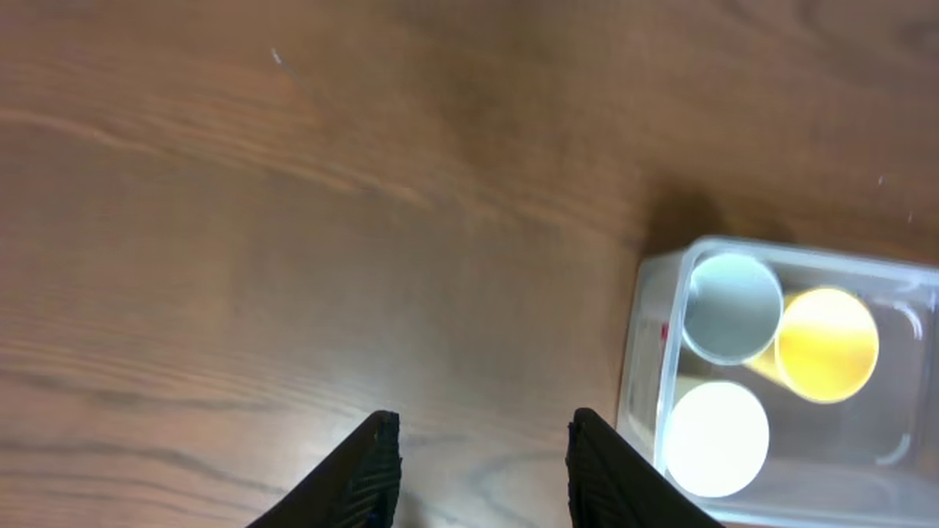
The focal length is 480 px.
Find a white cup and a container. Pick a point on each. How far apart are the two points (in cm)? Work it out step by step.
White cup: at (735, 291), depth ≈ 35.4 cm
Container: at (848, 474), depth ≈ 43.0 cm
Offset across the image ≈ 22.6 cm
Depth offset = 43.0 − 35.4 = 7.6 cm
Distance = √(offset across the image² + depth offset²) = √(22.6² + 7.6²) = 23.8 cm
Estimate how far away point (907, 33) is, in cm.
43.8
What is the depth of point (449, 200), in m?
0.393
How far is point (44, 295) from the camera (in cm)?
36.0
